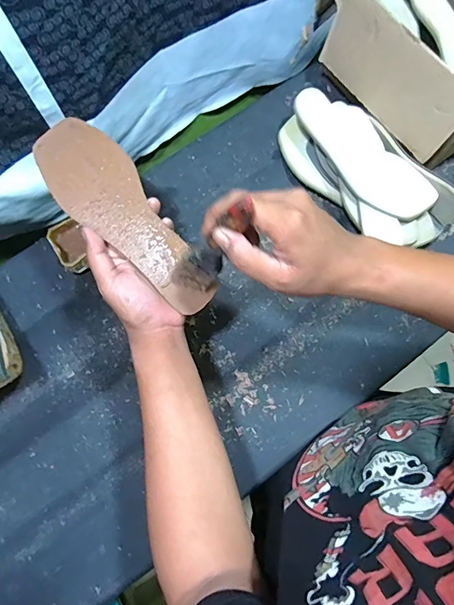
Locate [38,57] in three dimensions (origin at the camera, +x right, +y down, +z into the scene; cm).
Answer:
(-25.2, -32.9, 56.6)

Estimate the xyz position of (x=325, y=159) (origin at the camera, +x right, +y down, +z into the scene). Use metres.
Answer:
(0.147, -0.213, 0.629)

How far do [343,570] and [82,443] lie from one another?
408 millimetres

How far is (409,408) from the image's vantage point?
1.275 feet

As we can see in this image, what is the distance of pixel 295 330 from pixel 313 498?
0.282 metres

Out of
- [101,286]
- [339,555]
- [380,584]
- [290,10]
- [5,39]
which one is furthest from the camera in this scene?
[290,10]

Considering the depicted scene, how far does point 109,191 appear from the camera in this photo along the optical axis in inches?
17.21

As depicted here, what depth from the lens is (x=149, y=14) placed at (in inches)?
26.24

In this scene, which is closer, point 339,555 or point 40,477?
point 339,555

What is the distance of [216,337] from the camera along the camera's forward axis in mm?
603

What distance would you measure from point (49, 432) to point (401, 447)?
45.2 cm

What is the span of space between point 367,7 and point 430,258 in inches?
14.88

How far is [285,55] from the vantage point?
89.1 cm

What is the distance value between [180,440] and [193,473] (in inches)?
1.24

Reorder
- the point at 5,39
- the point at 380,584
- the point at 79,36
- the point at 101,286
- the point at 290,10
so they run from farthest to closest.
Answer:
the point at 290,10, the point at 79,36, the point at 5,39, the point at 101,286, the point at 380,584

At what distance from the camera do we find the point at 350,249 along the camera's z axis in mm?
357

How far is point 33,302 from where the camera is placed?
601 millimetres

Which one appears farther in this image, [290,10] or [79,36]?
[290,10]

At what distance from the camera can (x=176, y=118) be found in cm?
91.8

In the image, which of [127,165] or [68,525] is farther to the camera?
[68,525]

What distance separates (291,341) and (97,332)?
0.284 m

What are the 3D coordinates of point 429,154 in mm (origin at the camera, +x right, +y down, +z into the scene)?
(283, -208, 592)

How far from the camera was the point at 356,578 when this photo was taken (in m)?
0.243
